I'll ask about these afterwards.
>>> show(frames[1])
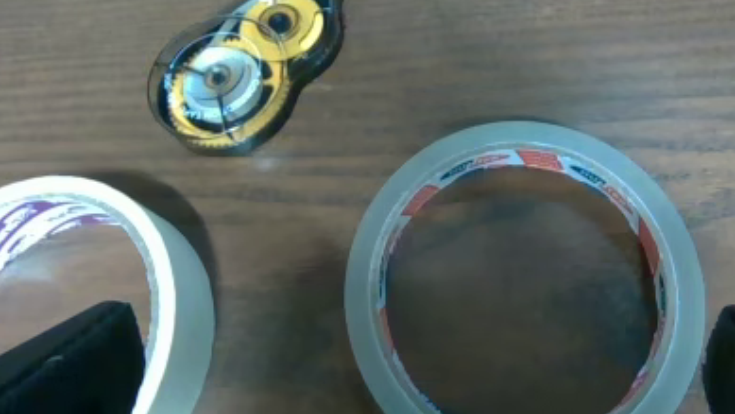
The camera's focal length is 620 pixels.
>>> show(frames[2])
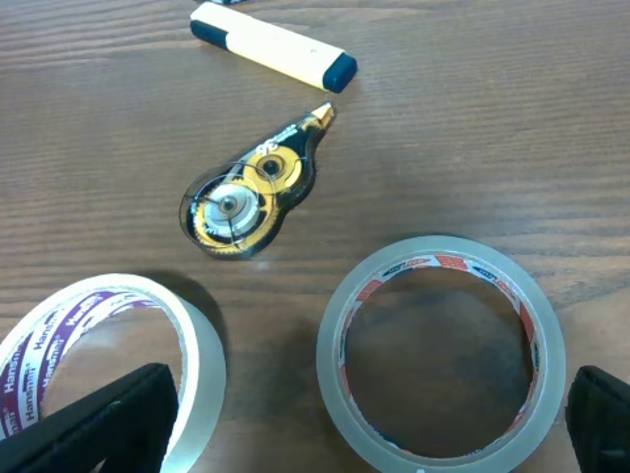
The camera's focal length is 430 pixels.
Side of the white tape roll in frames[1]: right.
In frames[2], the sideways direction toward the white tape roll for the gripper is left.
